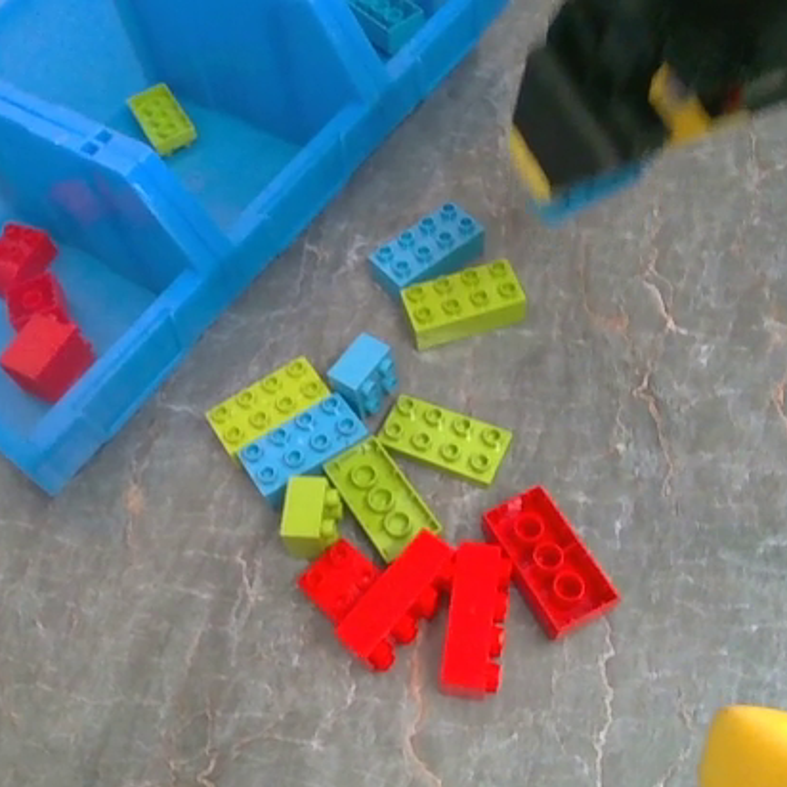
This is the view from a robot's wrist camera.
- The blue bin at (6, 125): does the gripper go up or down in its camera picture to point straight at it?
- Shift up, then it points at the blue bin at (6, 125).
- how much left or right till im lined up with the blue bin at (6, 125)
[cm]
- Just about 18.3 cm to the left.
- Advance the TCP 9 cm along its approach direction: would it remain short of the small red studded plastic brick at (562, 581)? Write 1 for yes and 0 for no.
- 1
- How far does the arm still need to advance before the fingertips are even with the blue bin at (6, 125) (cm)?
- Around 39.0 cm to go.
- Say whether the small red studded plastic brick at (562, 581) is left of the gripper. Write 1 for yes and 0 for no.
- 0
